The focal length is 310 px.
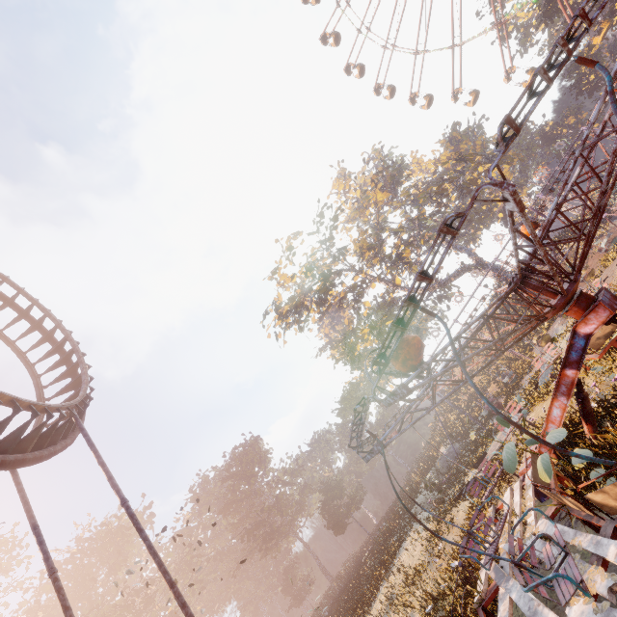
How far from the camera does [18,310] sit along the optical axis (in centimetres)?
1562

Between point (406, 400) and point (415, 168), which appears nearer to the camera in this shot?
point (406, 400)

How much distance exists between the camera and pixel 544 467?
520 centimetres

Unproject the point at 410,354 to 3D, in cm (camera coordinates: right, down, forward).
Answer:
(137, 61, 414)

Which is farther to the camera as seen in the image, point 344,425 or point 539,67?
point 344,425

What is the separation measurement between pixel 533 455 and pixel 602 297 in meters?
3.97

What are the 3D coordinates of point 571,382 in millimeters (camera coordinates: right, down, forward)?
(5701, 1601, 6695)

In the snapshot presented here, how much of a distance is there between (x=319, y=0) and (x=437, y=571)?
5995cm

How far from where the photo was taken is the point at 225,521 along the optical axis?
66375mm

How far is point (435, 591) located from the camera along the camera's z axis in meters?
9.67

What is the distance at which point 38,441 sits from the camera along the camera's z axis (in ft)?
30.1

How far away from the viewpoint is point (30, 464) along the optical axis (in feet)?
27.7

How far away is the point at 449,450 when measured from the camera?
28078mm

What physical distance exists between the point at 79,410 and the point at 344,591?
101 feet

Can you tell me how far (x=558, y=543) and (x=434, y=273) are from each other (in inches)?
141

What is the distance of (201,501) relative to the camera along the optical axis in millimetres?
66188

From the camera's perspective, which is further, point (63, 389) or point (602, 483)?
point (63, 389)

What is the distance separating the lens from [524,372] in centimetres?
2325

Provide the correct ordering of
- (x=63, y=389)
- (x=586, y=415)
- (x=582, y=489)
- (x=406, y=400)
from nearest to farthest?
(x=406, y=400) < (x=582, y=489) < (x=586, y=415) < (x=63, y=389)

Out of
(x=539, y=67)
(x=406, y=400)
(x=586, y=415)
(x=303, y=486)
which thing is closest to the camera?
(x=539, y=67)

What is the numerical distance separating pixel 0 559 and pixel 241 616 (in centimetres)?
4376

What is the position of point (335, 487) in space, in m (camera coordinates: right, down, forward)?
(3.79, 24.64, 42.50)

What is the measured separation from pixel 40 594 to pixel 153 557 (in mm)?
58968
